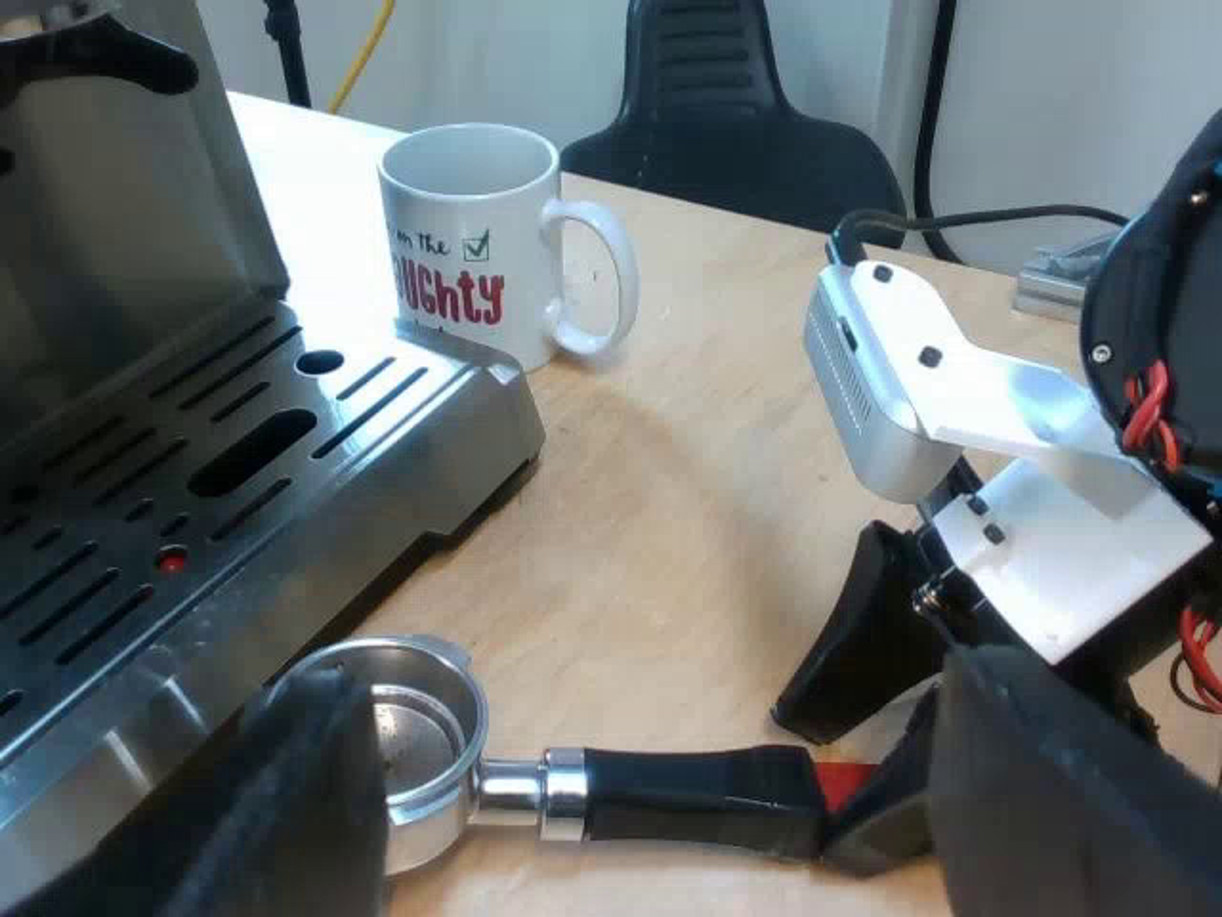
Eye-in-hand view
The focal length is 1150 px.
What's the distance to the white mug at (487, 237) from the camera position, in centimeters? 50.2 centimeters
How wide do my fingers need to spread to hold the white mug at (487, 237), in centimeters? 10.5 centimeters
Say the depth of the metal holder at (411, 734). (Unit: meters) 0.331 meters
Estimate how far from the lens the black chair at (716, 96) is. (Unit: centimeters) 119.3 centimeters
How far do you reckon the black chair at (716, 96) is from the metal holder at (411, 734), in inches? 39.2 inches
